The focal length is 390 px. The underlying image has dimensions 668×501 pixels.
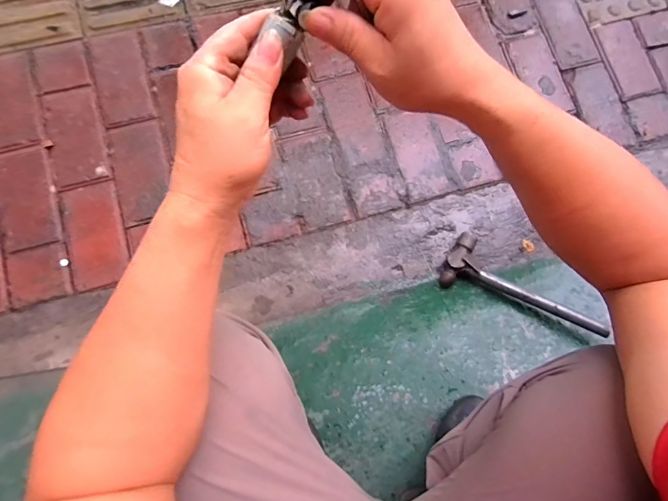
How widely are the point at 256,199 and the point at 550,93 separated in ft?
2.512

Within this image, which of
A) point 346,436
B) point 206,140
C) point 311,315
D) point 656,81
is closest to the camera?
point 206,140

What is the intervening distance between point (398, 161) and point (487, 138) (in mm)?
613

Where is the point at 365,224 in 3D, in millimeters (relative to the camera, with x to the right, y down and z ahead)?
(73, -58, 864)

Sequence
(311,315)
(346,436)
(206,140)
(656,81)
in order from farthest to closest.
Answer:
1. (656,81)
2. (311,315)
3. (346,436)
4. (206,140)

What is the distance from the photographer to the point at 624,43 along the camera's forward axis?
92.8 centimetres

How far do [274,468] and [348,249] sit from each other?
0.537m

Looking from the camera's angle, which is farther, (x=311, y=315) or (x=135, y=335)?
(x=311, y=315)

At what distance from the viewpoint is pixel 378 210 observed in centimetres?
86.7

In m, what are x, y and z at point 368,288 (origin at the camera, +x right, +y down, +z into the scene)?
(0.076, 0.080, 0.829)

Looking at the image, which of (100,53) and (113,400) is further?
(100,53)

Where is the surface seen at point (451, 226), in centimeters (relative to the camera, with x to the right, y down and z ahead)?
(26.4, -5.4, 85.4)

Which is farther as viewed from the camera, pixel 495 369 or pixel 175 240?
pixel 495 369

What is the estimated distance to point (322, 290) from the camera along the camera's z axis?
836mm

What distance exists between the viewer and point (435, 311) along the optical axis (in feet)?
2.586

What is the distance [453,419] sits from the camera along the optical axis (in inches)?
26.12

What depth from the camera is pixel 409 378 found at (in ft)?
2.404

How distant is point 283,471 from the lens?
1.190 feet

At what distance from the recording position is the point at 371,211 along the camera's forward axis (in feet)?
2.847

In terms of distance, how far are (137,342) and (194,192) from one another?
0.103 meters

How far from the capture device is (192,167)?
264 mm

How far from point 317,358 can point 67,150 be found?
0.714 metres

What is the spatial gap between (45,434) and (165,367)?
8.6 centimetres
